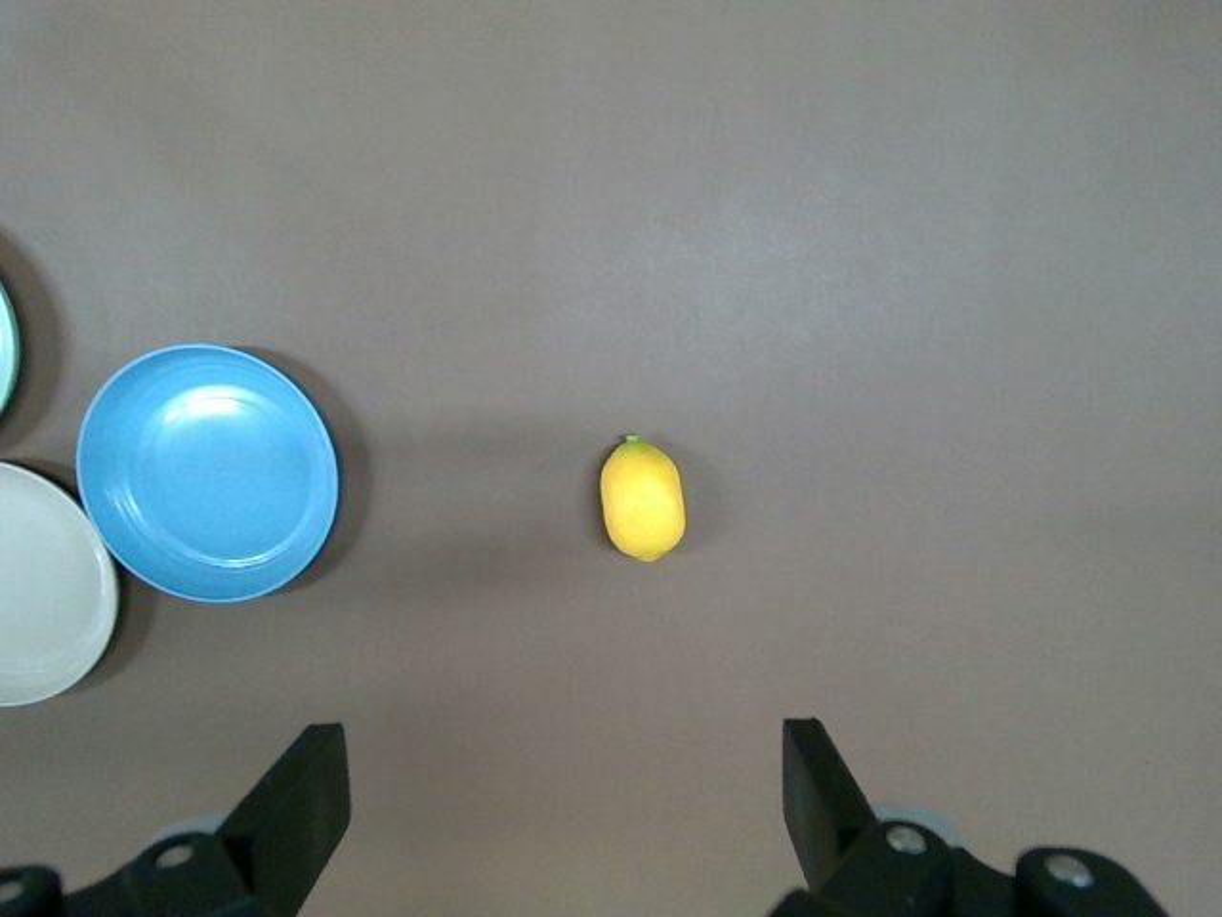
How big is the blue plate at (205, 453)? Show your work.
Physical size ≈ 19.7 cm
Edge pixels: (77, 472), (337, 472)
Apparent size = 337 - 77 = 260 px
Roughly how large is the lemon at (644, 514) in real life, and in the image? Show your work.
Physical size ≈ 9.2 cm
Edge pixels: (634, 435), (650, 560)
Apparent size = sqrt((650 - 634)^2 + (560 - 435)^2) = 126 px
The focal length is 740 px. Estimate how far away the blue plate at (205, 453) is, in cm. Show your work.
Depth = focal length * physical size / apparent size = 740 * 19.7 / 260 = 56.1 cm
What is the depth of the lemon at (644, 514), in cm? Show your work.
Depth = focal length * physical size / apparent size = 740 * 9.2 / 126 = 54.0 cm
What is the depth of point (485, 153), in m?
0.539
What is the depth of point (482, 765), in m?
0.613
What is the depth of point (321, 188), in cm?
54.5
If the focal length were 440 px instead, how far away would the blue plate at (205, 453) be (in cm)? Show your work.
Depth = focal length * physical size / apparent size = 440 * 19.7 / 260 = 33.3 cm
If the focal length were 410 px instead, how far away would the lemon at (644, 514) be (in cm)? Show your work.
Depth = focal length * physical size / apparent size = 410 * 9.2 / 126 = 29.9 cm
